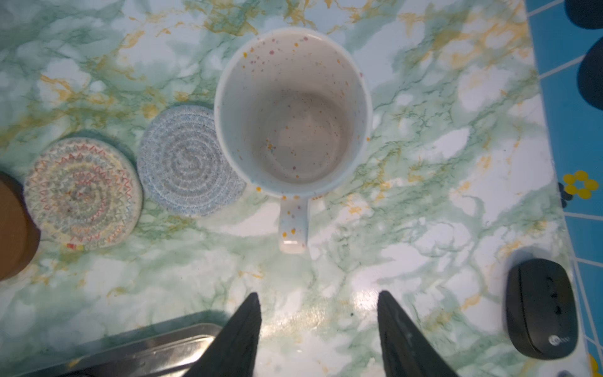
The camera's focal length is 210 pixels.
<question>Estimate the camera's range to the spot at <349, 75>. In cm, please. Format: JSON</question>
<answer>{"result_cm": 13.0}</answer>
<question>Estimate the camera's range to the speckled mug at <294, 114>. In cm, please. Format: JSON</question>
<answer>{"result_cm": 20.6}</answer>
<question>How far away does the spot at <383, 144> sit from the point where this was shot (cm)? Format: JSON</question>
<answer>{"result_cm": 22.4}</answer>
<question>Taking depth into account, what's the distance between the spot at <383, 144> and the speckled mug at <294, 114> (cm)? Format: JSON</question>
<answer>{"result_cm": 9.8}</answer>
